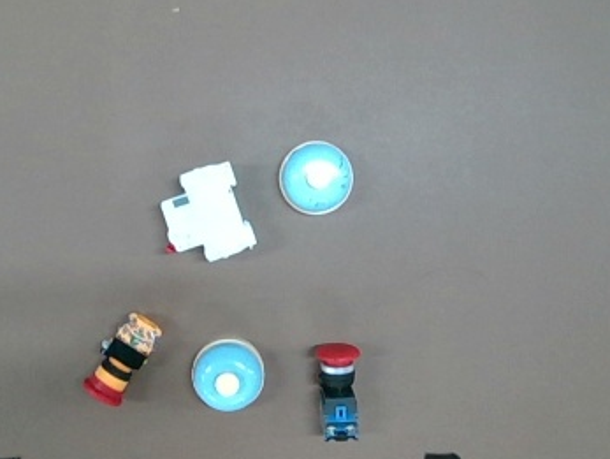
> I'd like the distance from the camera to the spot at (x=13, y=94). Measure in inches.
22.8 inches
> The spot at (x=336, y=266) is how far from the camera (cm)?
61.1 centimetres
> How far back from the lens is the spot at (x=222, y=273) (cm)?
60.4 centimetres
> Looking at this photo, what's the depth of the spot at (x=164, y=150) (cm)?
59.4 centimetres
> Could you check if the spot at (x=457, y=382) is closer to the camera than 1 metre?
yes
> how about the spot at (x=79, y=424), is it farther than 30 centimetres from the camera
yes
